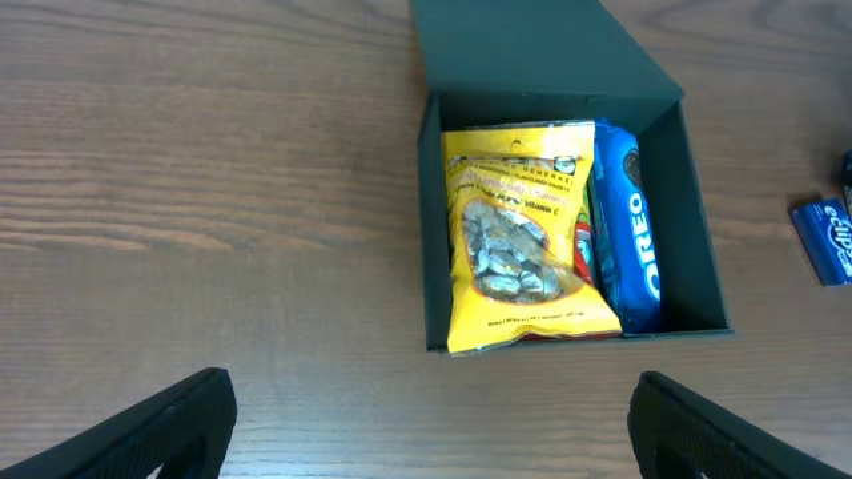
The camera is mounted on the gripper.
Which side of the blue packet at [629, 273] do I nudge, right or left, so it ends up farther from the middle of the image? Left
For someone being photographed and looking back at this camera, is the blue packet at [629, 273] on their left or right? Left
